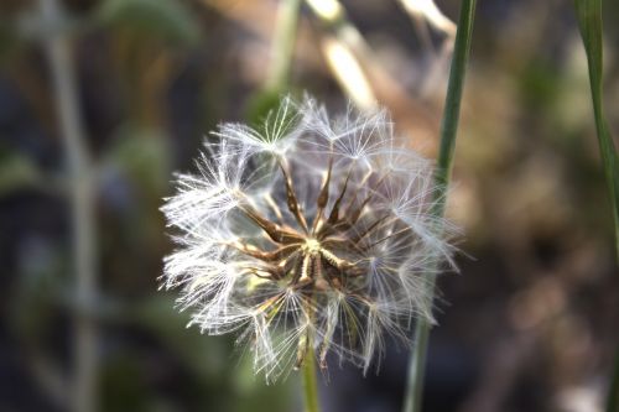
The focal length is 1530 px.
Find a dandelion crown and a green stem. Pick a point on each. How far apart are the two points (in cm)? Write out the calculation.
Dandelion crown: at (306, 236), depth ≈ 23.7 cm
Green stem: at (310, 384), depth ≈ 22.7 cm
Difference in the image plane ≈ 2.2 cm
Depth difference = 23.7 - 22.7 = 1.0 cm
Straight-line distance = sqrt(difference in the image plane^2 + depth difference^2) = sqrt(2.2^2 + 1.0^2) = 2.4 cm
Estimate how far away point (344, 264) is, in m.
0.233
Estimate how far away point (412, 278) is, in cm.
24.4
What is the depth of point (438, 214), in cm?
22.9
